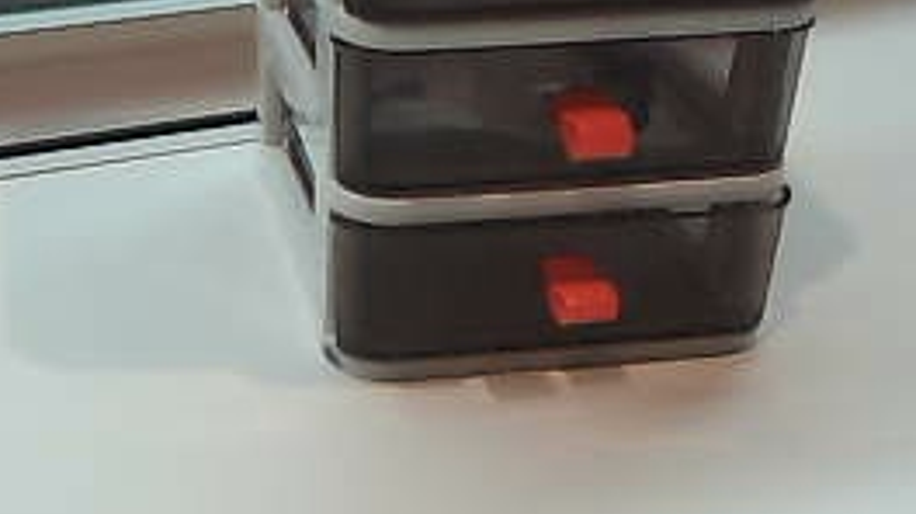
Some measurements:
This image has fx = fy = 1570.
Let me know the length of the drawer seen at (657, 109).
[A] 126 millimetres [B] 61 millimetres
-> A
